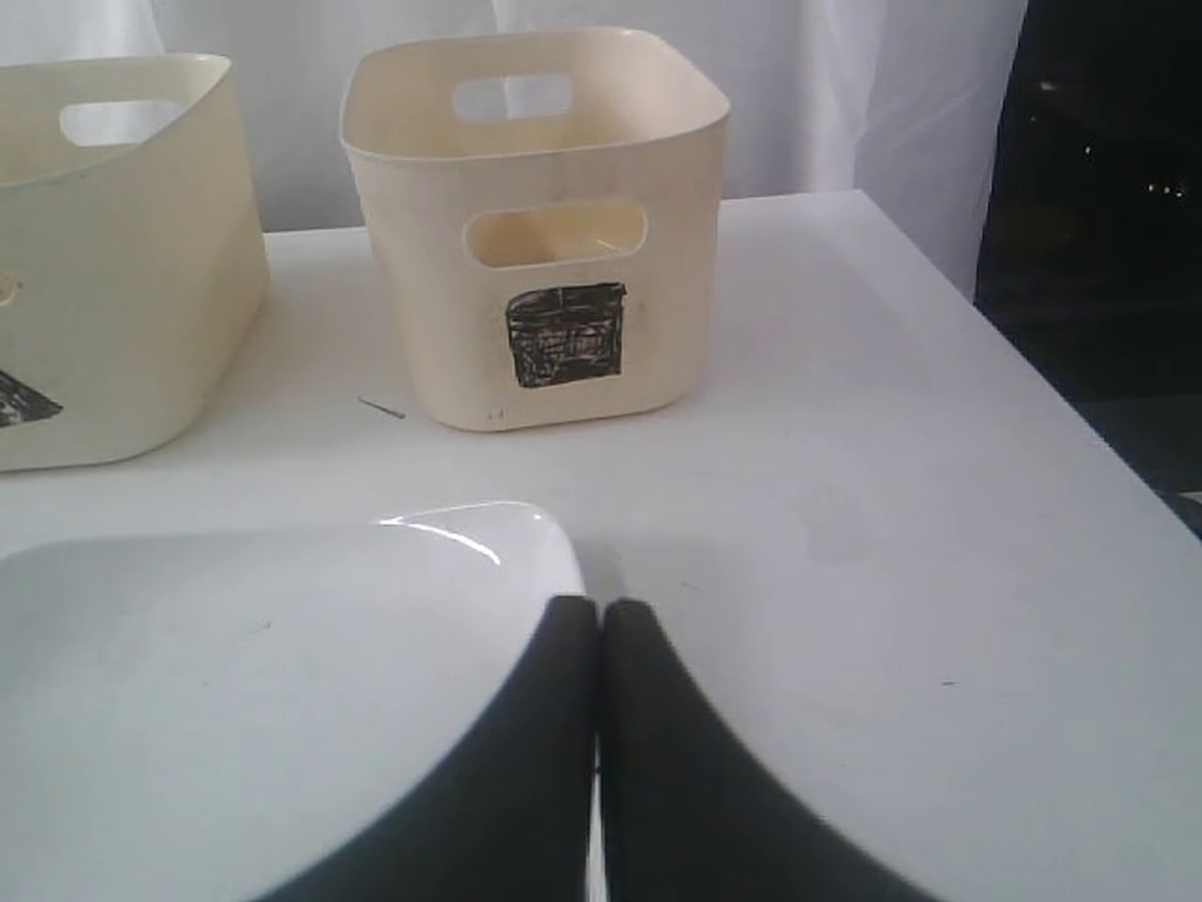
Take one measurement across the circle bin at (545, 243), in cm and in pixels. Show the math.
Real span ≈ 15.1 cm
Edge pixels: (372, 243), (716, 214)
Span in the image = sqrt((716 - 372)^2 + (243 - 214)^2) = 345 px
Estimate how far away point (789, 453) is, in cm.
43.4
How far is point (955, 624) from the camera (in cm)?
33.9
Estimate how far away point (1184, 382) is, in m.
1.597
